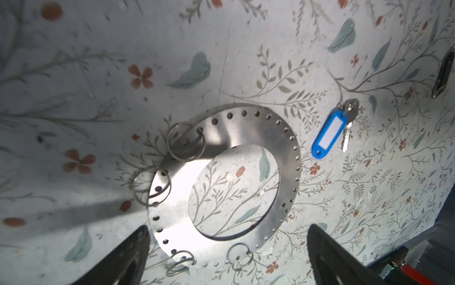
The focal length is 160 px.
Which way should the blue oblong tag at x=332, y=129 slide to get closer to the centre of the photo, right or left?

left

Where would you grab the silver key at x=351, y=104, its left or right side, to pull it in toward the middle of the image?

left

